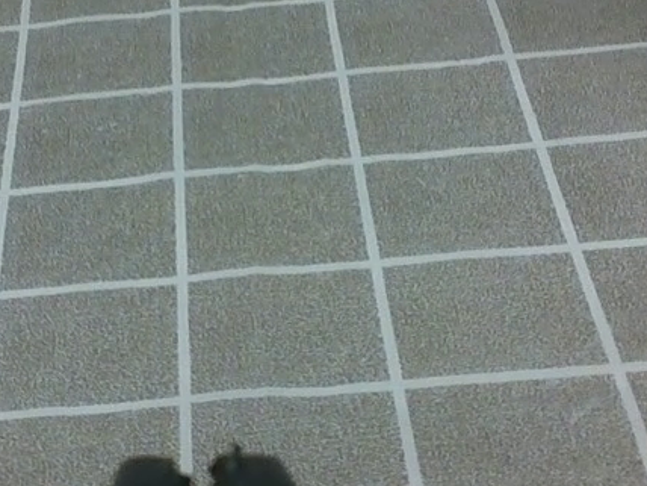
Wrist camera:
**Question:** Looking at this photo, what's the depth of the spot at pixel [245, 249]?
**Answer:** 33.8 cm

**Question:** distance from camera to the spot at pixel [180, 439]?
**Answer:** 29.4 cm

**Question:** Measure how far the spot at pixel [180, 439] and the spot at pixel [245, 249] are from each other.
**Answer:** 6.1 cm

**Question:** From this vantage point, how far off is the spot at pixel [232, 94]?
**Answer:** 38.6 cm

